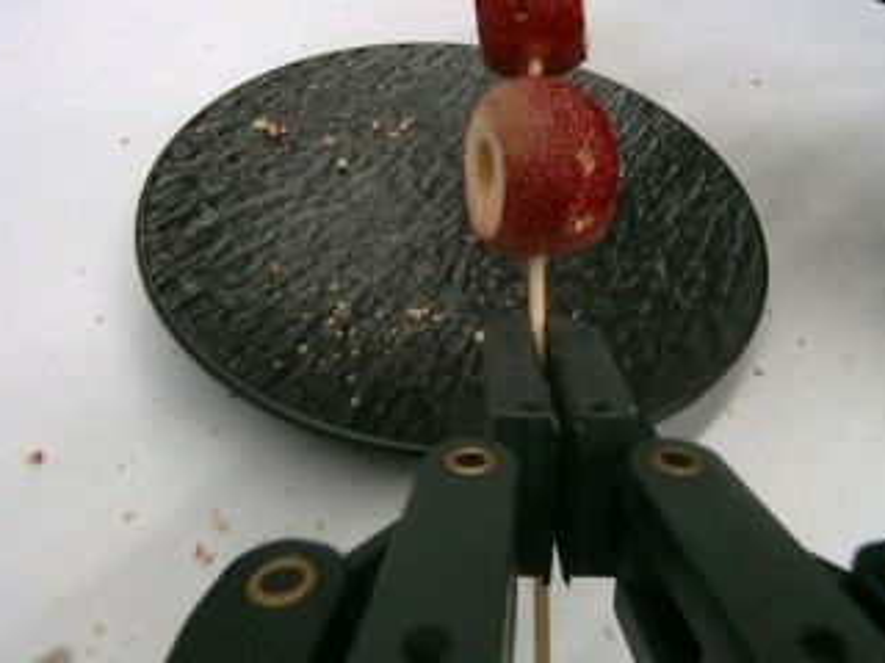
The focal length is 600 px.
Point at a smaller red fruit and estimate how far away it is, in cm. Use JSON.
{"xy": [540, 136], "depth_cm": 7.9}
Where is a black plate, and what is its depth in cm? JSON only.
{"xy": [327, 288], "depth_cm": 18.7}
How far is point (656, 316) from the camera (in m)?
0.188
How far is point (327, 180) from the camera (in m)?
0.222
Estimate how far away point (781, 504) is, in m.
0.167
